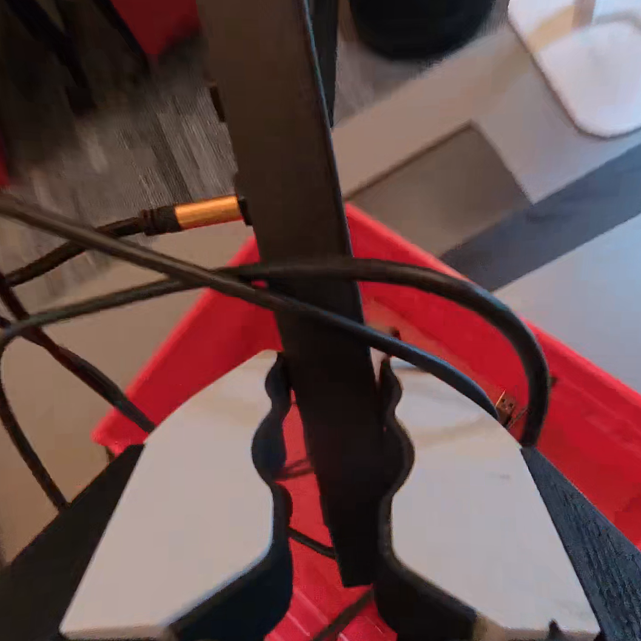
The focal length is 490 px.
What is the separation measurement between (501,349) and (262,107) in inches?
9.20

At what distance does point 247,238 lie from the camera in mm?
448

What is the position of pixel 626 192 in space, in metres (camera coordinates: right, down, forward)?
(0.222, -0.089, 0.367)

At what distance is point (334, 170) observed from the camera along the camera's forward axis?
10.8 centimetres

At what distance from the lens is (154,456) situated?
0.291ft

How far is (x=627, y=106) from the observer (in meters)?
0.38

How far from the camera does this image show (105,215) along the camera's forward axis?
1504 mm

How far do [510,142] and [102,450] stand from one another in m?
0.42

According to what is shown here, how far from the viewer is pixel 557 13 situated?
0.43m

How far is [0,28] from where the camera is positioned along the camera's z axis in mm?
1915

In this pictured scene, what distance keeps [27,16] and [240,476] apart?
1.95 meters

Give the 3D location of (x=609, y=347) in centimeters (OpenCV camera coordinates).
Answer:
(20.0, 2.1, 33.3)

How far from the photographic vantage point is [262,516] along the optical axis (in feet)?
0.25

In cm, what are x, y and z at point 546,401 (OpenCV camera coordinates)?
(5.3, 2.0, 11.1)

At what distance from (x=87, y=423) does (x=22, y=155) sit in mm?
1572

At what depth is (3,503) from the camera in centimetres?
42.7
